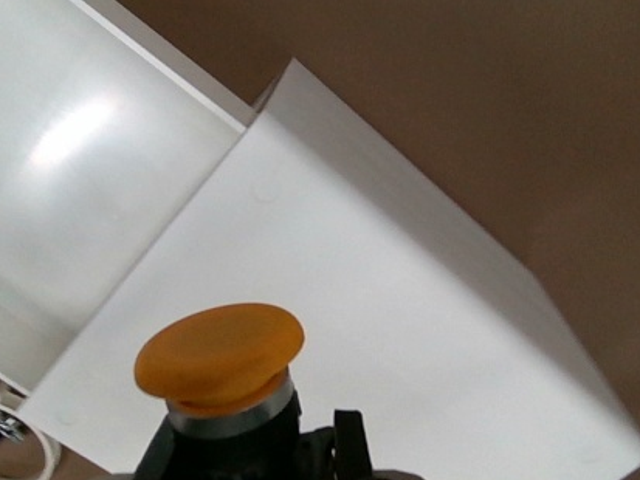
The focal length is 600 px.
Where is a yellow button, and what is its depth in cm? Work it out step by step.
Location: (220, 360)
Opposite edges: (137, 382), (302, 341)
Apparent size = √((302 − 137)² + (382 − 341)²) = 170 px
True size ≈ 3.8 cm
Depth = focal length × true size / apparent size = 600 × 3.8 / 170 = 13.4 cm
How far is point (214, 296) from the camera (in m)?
0.37
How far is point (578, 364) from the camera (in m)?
0.43
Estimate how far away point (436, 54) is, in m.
0.58
